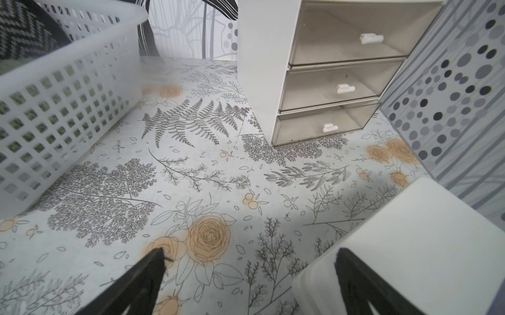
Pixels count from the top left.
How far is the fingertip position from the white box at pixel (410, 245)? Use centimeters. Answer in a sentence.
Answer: The distance from the fingertips to the white box at pixel (410, 245) is 11.2 centimeters.
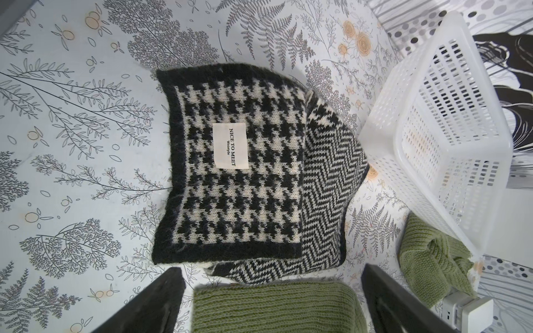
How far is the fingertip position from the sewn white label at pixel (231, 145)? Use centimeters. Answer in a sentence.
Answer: The distance from the fingertips to the sewn white label at pixel (231, 145) is 14.5 centimeters.
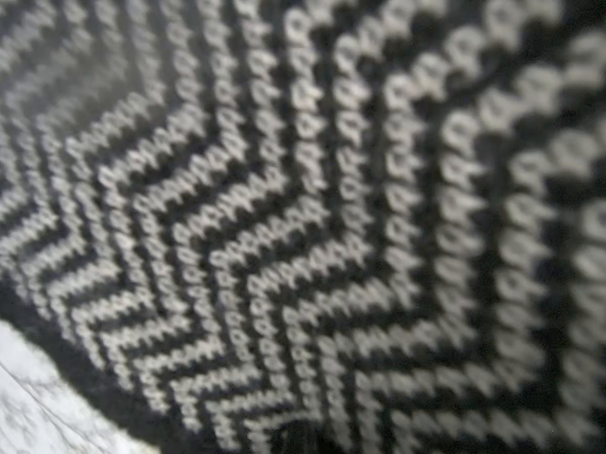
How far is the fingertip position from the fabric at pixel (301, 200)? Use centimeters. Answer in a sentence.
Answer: The distance from the fingertips to the fabric at pixel (301, 200) is 6.3 centimeters.
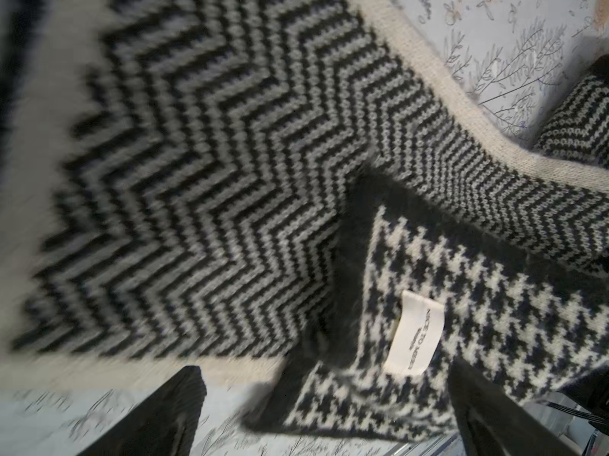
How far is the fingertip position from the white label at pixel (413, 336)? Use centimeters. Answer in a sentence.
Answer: The distance from the fingertips to the white label at pixel (413, 336) is 9.3 centimeters.
